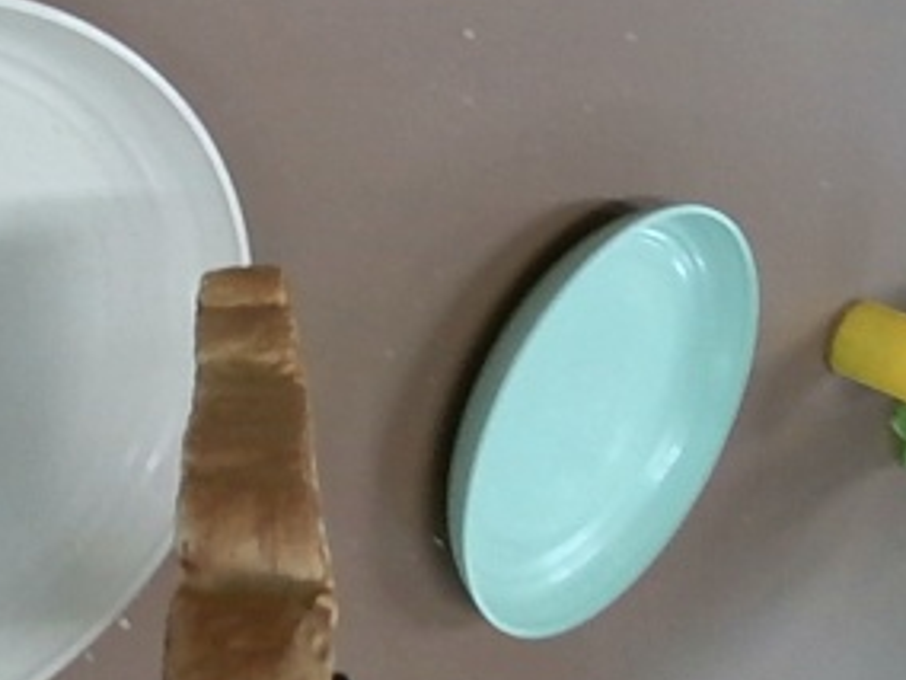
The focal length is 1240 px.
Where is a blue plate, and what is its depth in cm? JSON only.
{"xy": [610, 381], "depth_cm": 55.8}
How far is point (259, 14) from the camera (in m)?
0.355
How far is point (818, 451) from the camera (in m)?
0.795
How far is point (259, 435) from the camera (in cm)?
15.6
